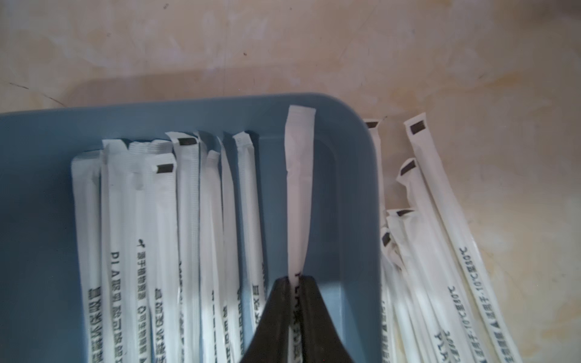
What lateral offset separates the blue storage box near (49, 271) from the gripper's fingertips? 0.140 meters to the left.
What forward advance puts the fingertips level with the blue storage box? 0.020 meters.
